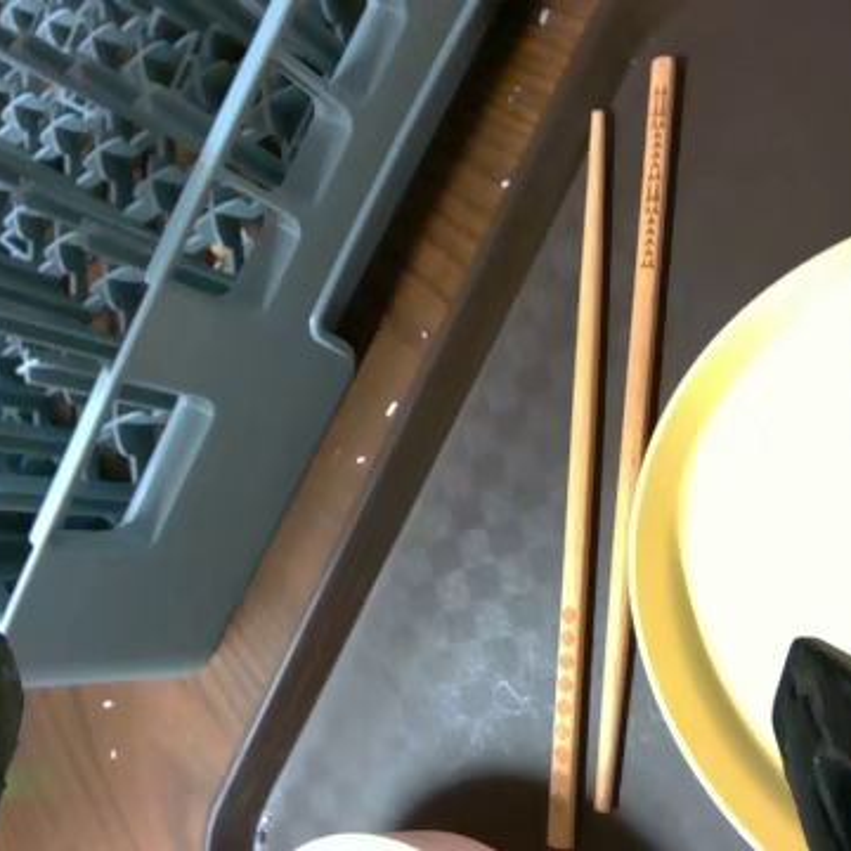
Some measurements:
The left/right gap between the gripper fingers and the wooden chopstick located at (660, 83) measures 9cm right.
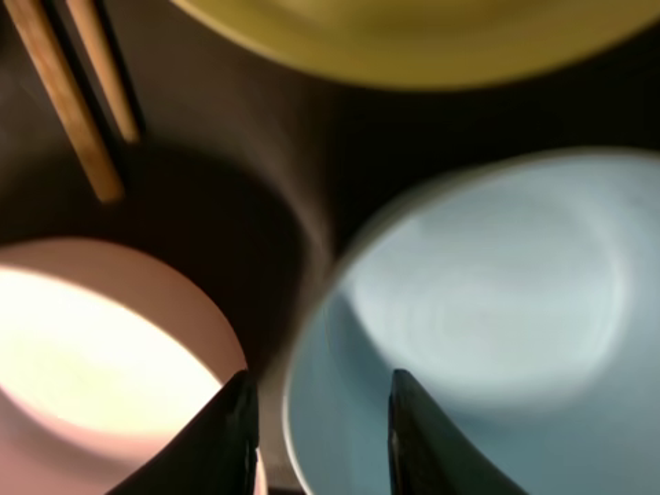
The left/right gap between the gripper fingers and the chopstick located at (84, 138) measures 7cm left.
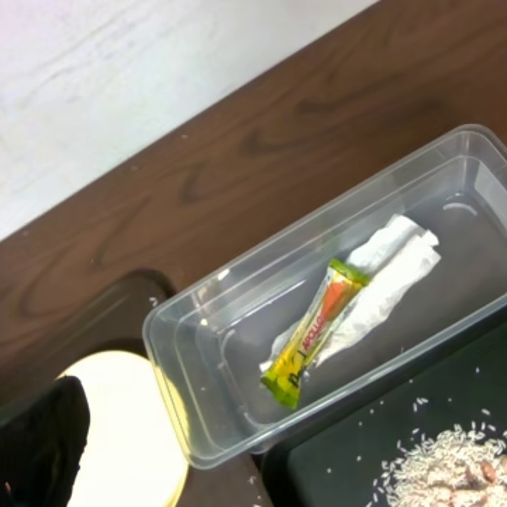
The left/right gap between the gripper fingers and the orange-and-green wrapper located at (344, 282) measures 3cm right.
